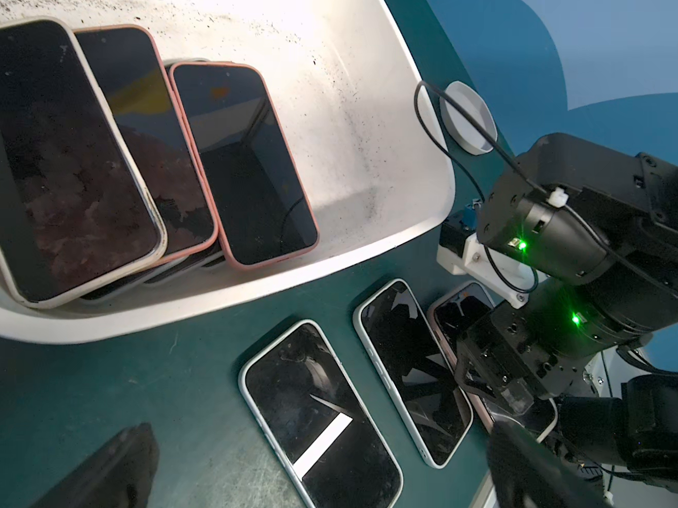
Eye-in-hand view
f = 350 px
Q1. Is the cream storage box at (317, 31) positioned less than 20 centimeters from the arm's fingertips?
a: Yes
b: No
A1. b

